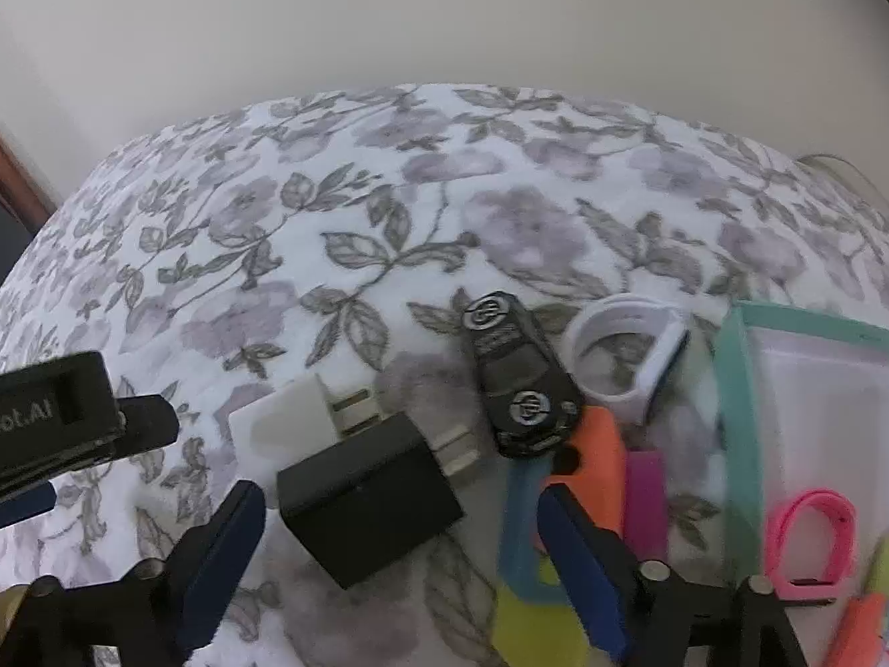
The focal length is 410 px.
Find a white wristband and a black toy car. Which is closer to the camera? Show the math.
White wristband: pixel (626, 356), depth ≈ 15.8 cm
Black toy car: pixel (521, 383), depth ≈ 12.8 cm
Compare the depths: 12.8 < 15.8
Closer to the camera: black toy car
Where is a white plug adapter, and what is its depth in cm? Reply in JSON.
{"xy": [290, 421], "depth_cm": 15.0}
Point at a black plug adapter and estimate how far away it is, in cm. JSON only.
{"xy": [370, 507], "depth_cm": 11.8}
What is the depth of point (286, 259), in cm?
23.3
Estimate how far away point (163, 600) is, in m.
0.06
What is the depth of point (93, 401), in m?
0.07
